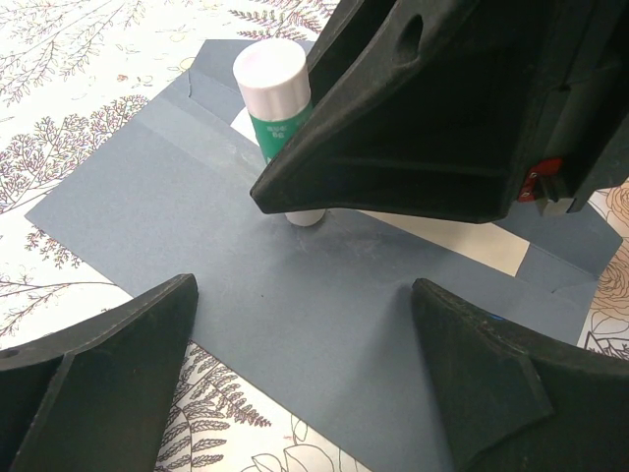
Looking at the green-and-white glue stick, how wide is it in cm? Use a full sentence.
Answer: From the image, the width of the green-and-white glue stick is estimated at 1.8 cm.
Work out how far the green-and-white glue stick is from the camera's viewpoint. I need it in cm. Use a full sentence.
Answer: The green-and-white glue stick has a depth from the camera of 10.1 cm.
